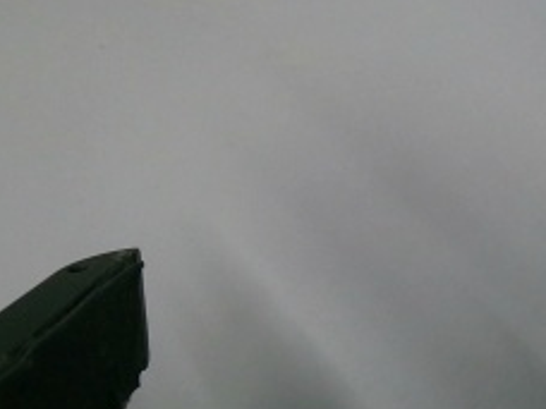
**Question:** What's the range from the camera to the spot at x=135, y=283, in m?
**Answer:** It's roughly 0.088 metres from the lens.

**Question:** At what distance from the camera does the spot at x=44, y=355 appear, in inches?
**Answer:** It's roughly 2.6 inches from the lens.

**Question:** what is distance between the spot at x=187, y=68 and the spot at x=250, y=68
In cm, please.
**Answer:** 2.1 centimetres

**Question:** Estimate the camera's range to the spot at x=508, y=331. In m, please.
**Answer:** It's about 0.113 metres away.

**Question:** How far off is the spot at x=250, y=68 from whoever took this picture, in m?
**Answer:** Approximately 0.173 metres.

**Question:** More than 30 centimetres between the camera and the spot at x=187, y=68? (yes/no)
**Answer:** No.

